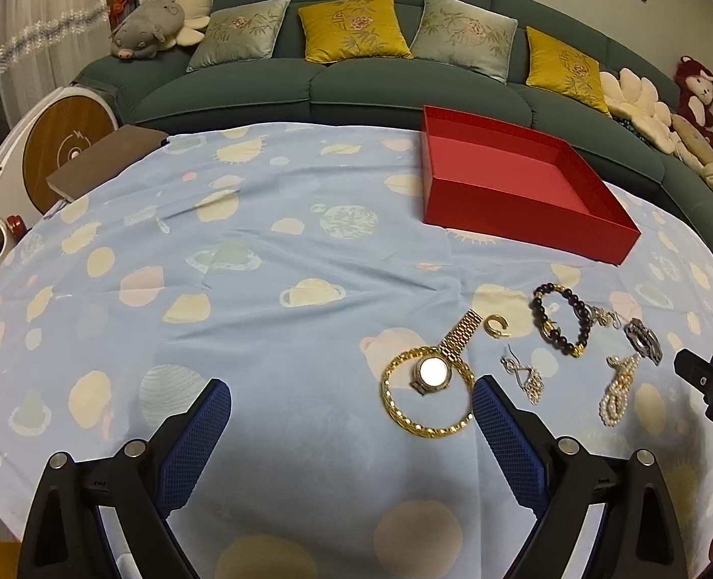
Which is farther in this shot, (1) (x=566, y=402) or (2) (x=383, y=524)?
(1) (x=566, y=402)

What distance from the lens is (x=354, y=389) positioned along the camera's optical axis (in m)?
0.174

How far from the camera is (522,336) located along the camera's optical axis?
20.0 cm

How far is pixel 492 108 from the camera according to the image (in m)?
0.777

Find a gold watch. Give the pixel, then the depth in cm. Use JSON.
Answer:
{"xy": [433, 372], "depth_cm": 17.5}

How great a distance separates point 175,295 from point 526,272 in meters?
0.284

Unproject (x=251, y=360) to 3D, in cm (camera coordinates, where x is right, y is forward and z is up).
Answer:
(-6.4, 18.0, -4.3)

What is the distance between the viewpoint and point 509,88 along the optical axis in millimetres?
845

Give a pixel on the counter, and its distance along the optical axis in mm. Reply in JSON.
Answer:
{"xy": [269, 311], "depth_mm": 200}

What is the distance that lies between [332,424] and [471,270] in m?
0.158

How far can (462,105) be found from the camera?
783 millimetres

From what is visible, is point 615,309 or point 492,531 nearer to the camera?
point 492,531

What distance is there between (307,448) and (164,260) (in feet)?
0.648

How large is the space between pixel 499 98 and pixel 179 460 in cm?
109.0

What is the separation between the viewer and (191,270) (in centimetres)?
22.7

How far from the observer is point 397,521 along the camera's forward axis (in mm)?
125

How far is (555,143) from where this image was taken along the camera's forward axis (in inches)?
15.01

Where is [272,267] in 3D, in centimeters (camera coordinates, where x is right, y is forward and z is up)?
(-6.3, 23.2, 1.7)

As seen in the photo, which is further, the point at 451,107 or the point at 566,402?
the point at 451,107
